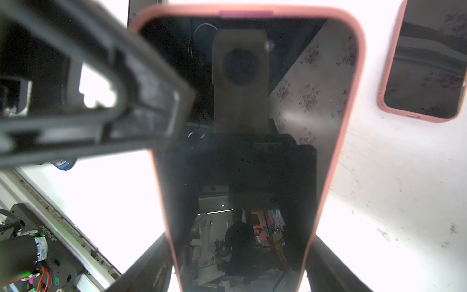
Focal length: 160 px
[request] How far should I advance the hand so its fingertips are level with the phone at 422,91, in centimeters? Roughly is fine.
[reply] roughly 13 centimeters
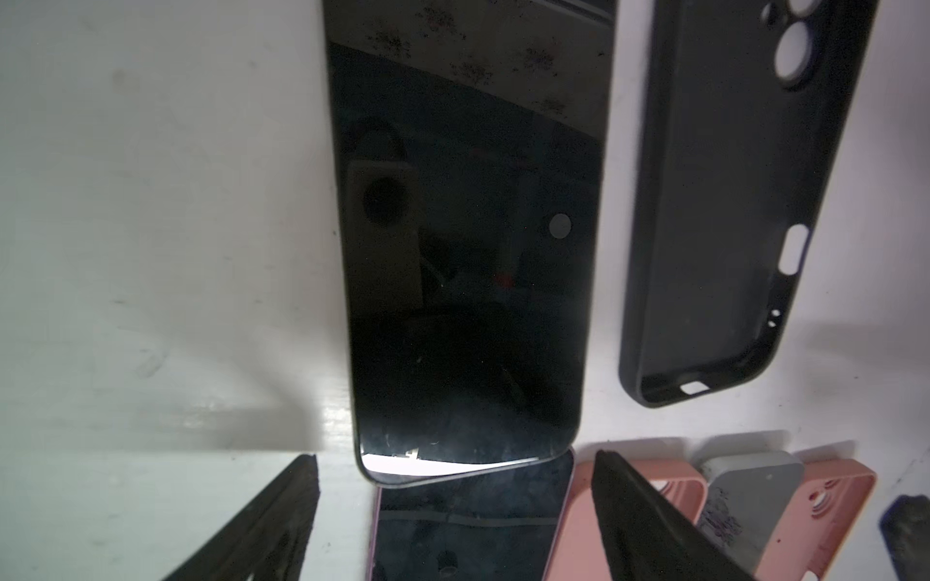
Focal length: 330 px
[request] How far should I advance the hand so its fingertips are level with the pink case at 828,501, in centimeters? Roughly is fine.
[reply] roughly 7 centimeters
